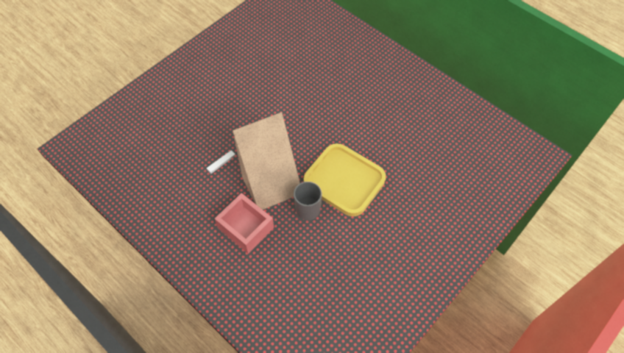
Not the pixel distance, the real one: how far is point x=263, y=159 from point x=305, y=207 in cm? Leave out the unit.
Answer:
12.0
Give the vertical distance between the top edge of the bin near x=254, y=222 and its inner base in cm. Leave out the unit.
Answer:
3.4
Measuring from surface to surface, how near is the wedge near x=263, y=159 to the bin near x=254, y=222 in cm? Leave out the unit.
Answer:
0.7
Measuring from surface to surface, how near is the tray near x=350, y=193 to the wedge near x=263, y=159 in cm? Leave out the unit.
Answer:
1.1
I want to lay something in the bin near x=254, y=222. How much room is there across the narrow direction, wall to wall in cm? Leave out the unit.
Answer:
5.6
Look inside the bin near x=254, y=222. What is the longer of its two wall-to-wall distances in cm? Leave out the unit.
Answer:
6.6
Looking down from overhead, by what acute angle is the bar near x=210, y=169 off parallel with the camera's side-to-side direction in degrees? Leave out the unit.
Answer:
43
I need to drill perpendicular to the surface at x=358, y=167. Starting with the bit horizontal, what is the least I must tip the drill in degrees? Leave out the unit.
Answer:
90
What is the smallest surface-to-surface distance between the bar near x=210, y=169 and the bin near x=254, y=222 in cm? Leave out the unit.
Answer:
9.9
